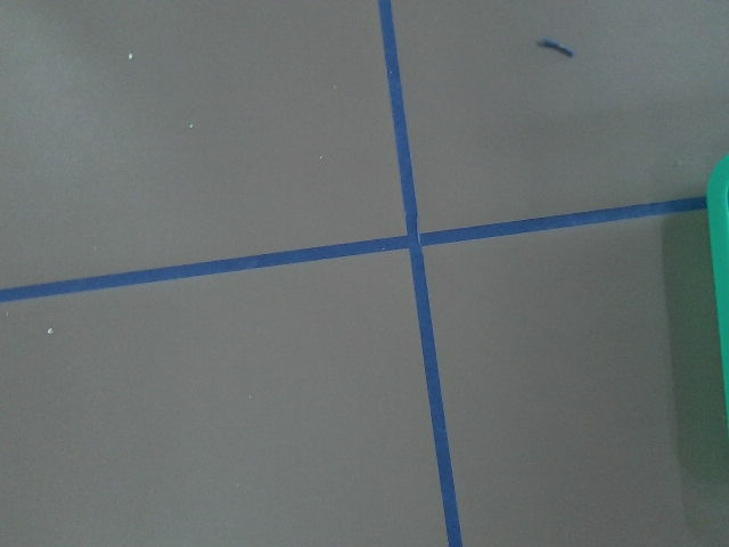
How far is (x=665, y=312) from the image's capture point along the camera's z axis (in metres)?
0.396

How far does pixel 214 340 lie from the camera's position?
401mm

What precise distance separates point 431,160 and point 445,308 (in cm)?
11.5

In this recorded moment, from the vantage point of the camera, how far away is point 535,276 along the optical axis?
1.314 feet

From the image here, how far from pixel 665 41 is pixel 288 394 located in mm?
400

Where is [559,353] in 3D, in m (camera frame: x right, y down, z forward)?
(0.146, 0.059, 0.396)

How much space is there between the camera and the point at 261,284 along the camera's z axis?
0.404 metres

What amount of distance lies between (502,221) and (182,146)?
255 millimetres

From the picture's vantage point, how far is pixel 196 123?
1.360 ft

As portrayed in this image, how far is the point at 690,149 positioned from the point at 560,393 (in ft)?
0.697

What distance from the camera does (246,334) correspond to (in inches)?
15.80

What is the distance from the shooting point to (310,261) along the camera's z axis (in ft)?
1.327

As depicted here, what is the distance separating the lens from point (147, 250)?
1.337 ft

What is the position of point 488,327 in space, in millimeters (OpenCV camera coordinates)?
(93, 39, 399)

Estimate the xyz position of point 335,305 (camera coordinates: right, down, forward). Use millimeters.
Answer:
(-22, 23, 402)

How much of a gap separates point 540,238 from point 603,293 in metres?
0.062

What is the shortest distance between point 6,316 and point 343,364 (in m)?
0.262

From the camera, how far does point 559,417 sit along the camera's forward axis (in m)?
0.393
